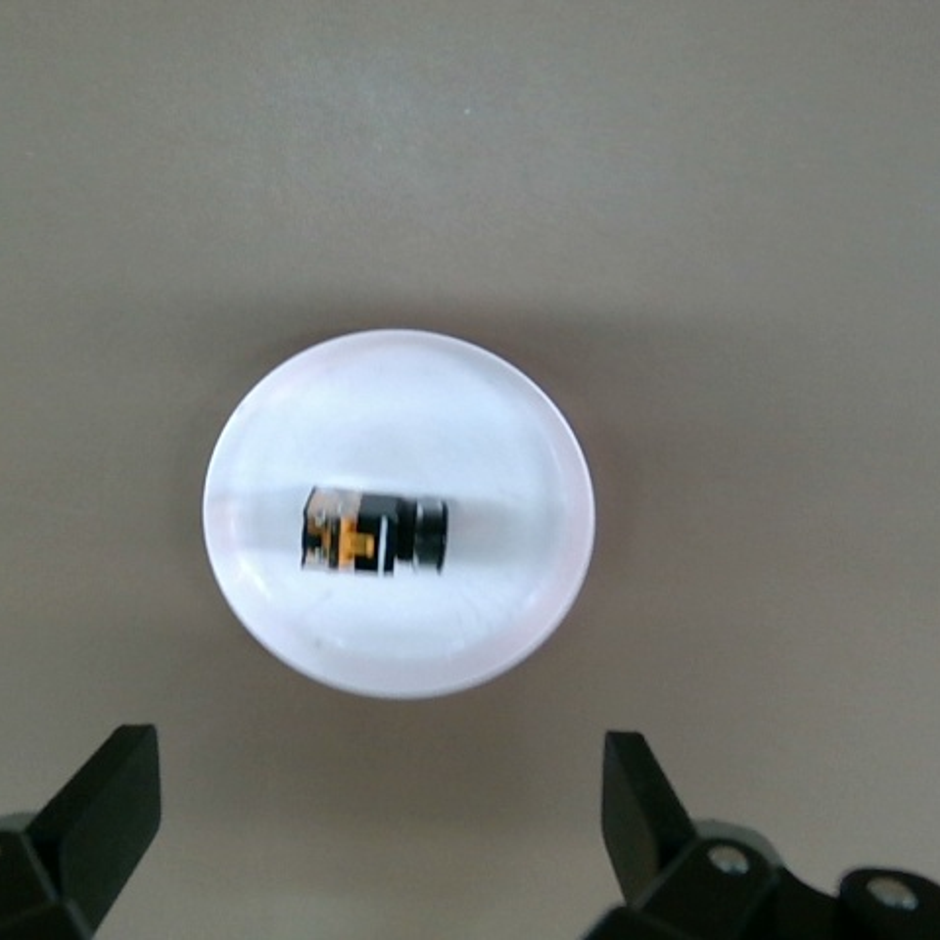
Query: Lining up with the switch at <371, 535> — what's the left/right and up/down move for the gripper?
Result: The move is 1.7 cm to the left and 1.1 cm up.
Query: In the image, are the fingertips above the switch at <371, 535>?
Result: No.
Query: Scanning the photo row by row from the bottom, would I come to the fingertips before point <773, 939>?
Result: No.
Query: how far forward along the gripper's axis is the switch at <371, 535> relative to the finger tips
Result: 18.1 cm in the pointing direction.
